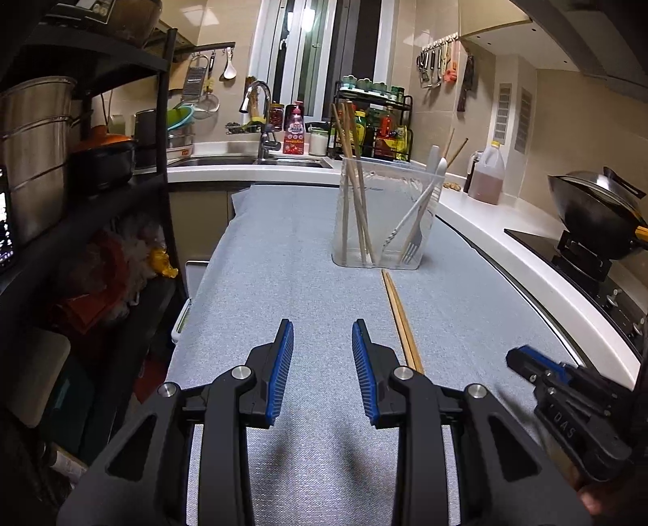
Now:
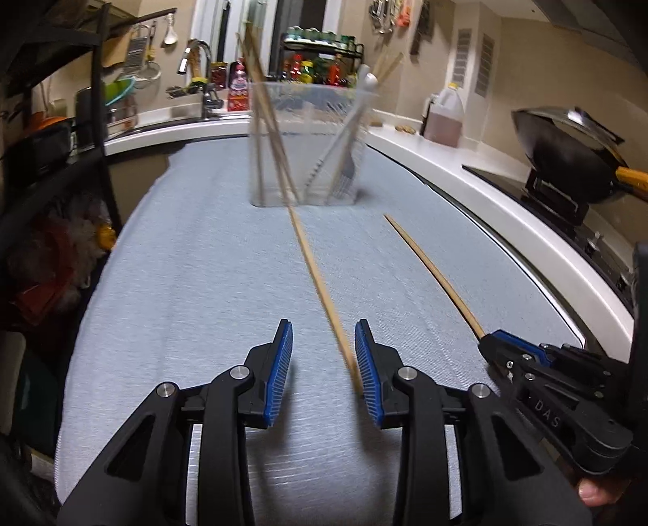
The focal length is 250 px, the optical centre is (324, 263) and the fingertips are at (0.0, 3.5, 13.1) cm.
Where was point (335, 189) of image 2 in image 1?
[403, 254]
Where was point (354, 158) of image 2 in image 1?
[422, 229]
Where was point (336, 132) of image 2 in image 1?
[411, 207]
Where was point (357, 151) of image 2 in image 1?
[425, 224]
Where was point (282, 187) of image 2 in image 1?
[362, 250]
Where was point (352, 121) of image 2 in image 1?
[423, 199]
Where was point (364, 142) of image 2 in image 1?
[432, 217]
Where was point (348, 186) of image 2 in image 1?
[415, 252]
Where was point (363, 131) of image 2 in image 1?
[431, 207]
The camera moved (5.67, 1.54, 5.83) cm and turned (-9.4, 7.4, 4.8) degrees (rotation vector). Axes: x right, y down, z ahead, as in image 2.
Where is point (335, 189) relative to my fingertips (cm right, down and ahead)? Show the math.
Match in image 1: (403, 254)
Lens distortion: too large to triangulate
Depth by eye ~ 31.7 cm
Right of the camera ~ 1.4 cm
Down from the camera ~ -9.7 cm
Offset = (right, down, depth) - fingertips = (1.4, -9.7, 31.7) - (0.0, 3.5, 13.1) = (1.4, -13.2, 18.6) cm
Between the fingers? no
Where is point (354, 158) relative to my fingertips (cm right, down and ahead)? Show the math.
Match in image 1: (422, 229)
Lens distortion: too large to triangulate
Depth by eye ~ 30.2 cm
Right of the camera ~ 3.9 cm
Down from the camera ~ -13.6 cm
Offset = (right, down, depth) - fingertips = (3.9, -13.6, 30.2) - (0.0, 3.5, 13.1) = (3.9, -17.1, 17.1) cm
Between the fingers? no
